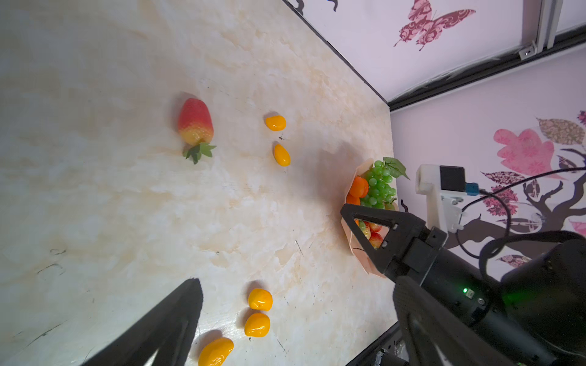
Compared with the jaws, is the strawberry near [196, 127] on the left or the right?
left
From fingertips to the fruit bowl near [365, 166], what's the distance? No need to be exact.
426 millimetres
How far ahead of your fingertips is the strawberry near [196, 127], counting only the way the gripper faces? No need to be exact.
175 millimetres
